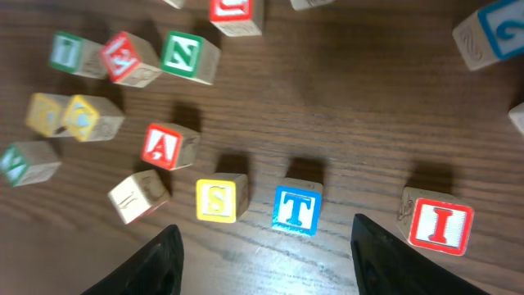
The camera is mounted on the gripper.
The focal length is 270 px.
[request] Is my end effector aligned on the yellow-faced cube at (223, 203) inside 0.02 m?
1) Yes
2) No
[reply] 2) No
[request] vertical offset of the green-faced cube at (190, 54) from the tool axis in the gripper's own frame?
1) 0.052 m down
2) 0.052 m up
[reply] 2) 0.052 m up
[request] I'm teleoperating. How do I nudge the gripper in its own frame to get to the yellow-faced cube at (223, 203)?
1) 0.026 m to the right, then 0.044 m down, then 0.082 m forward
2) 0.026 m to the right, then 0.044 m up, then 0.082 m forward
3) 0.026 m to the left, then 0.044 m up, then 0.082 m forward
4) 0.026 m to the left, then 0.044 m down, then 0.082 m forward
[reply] 4) 0.026 m to the left, then 0.044 m down, then 0.082 m forward
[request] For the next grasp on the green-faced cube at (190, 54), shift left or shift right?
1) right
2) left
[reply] 2) left
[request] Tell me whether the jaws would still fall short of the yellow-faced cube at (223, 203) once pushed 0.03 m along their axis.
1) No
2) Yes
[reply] 2) Yes
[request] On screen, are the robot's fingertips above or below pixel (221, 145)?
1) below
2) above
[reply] 1) below
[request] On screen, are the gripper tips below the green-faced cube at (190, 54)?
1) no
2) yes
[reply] 2) yes
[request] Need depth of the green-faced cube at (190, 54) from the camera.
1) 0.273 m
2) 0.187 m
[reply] 2) 0.187 m
